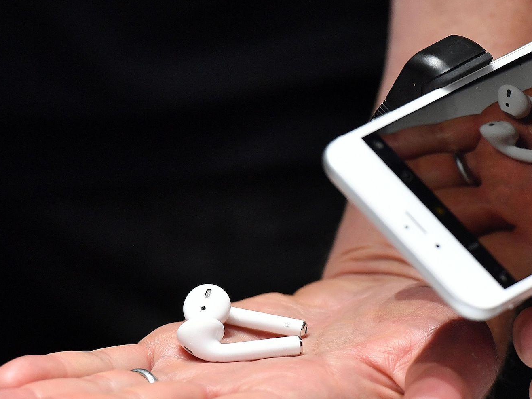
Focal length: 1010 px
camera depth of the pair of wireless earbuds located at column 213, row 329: 32.3 cm
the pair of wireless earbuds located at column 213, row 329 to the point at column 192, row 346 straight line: 0.9 cm
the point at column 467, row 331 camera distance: 31.3 cm
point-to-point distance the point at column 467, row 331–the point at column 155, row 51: 20.0 cm
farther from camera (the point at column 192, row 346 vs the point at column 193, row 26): The point at column 193, row 26
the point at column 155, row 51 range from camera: 43.5 cm
